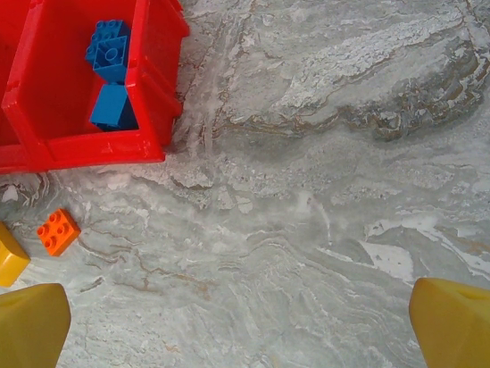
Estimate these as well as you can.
**Question:** Does the red tray located at 45,87 sit on the left-hand side of the gripper in this picture?
a: Yes
b: No
**Answer:** a

**Question:** Along the viewing direction, how far away is the red tray located at 45,87?
a: 57 centimeters
b: 31 centimeters
**Answer:** b

**Question:** what's the side-to-side gap from the fingers to the small square orange brick located at 57,233
a: right by 16 centimeters
b: left by 16 centimeters
**Answer:** b

**Question:** What's the remaining forward stroke to the small square orange brick located at 57,233?
a: 18 centimeters
b: 10 centimeters
**Answer:** a

